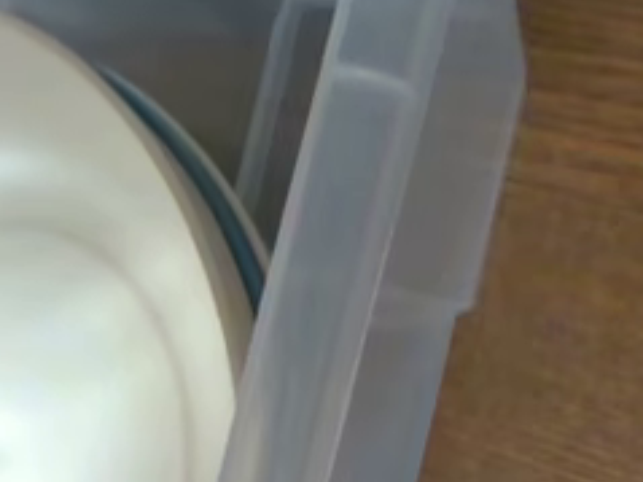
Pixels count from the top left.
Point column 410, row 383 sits 21.0 cm from the camera.
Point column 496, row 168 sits 21.9 cm from the camera.
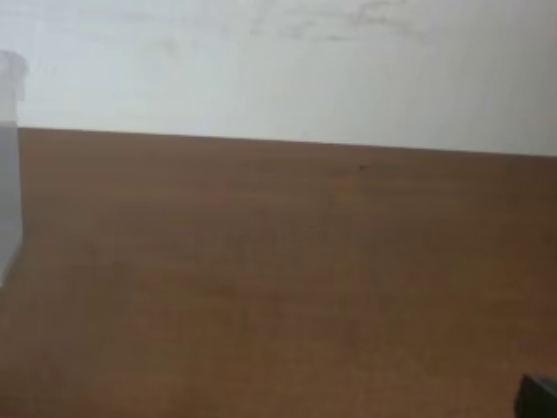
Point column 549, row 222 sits 51.7 cm from the camera.
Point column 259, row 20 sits 56.4 cm from the camera.
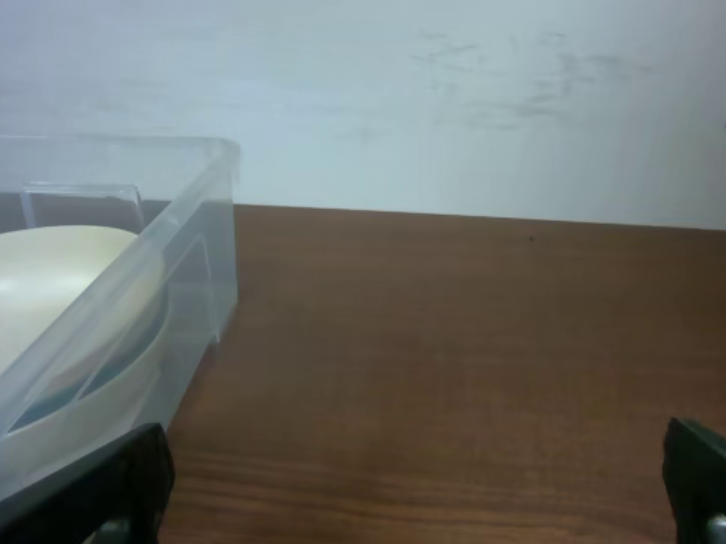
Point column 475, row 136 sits 56.5 cm from the camera.
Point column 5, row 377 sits 16.4 cm from the camera.
